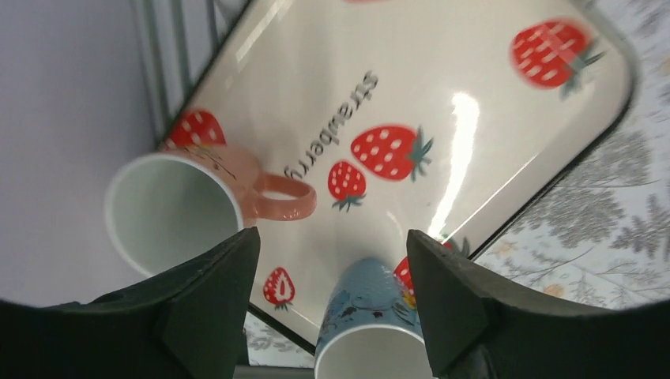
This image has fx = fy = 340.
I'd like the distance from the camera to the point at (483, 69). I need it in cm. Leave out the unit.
25.3
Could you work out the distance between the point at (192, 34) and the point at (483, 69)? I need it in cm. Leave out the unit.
22.9
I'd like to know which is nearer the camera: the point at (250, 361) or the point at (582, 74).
point at (582, 74)
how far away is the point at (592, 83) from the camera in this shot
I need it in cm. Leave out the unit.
25.0
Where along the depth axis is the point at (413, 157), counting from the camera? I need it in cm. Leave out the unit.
27.8
